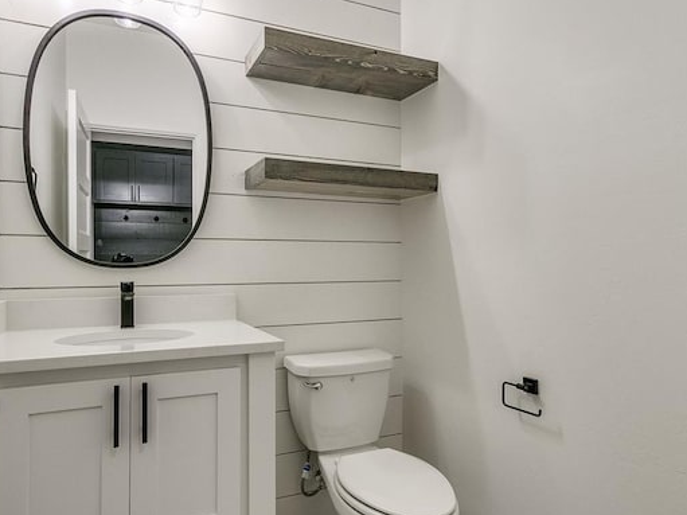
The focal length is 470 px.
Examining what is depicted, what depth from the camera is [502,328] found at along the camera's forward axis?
65.0 inches

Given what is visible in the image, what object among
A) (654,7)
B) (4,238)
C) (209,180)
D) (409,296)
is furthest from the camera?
(409,296)

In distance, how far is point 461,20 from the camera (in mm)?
1851

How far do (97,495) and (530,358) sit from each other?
133cm

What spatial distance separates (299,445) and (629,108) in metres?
1.64

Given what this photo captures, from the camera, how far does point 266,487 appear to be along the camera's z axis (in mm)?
1385

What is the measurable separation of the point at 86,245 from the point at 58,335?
34cm

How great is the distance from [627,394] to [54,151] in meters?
1.94

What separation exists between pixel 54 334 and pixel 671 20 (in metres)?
1.94

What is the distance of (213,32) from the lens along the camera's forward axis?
184cm

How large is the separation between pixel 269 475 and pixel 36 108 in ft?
4.76

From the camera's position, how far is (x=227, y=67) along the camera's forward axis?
1.86 meters

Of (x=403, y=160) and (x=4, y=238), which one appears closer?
(x=4, y=238)

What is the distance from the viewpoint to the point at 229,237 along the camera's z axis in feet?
6.05

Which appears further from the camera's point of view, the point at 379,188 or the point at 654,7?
the point at 379,188

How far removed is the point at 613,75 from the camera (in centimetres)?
132

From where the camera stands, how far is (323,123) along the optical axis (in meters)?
2.05

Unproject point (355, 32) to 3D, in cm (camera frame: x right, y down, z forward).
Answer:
(5, -101, 213)

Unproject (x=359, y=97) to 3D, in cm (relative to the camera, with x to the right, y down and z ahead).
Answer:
(7, -72, 212)

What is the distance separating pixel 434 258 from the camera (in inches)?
78.3

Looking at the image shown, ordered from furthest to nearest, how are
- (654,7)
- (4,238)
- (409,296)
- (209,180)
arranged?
(409,296)
(209,180)
(4,238)
(654,7)

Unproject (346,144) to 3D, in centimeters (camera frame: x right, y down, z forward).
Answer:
(1, -50, 210)

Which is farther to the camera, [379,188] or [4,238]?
[379,188]
